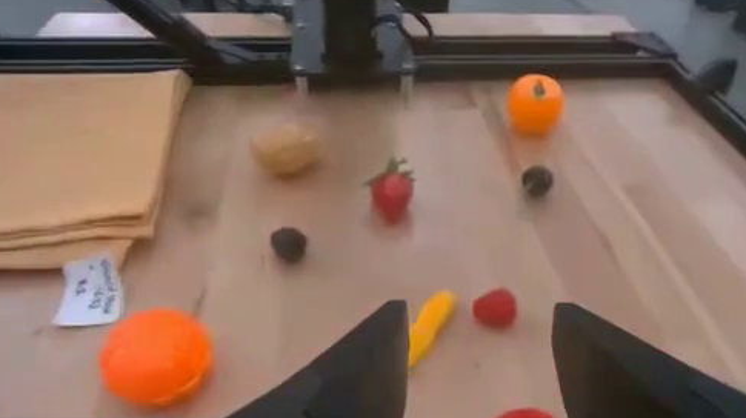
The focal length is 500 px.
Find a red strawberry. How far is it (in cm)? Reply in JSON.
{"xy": [496, 306], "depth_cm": 30.8}
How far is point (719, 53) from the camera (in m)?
2.809
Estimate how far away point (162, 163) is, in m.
0.372
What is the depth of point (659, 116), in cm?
52.2
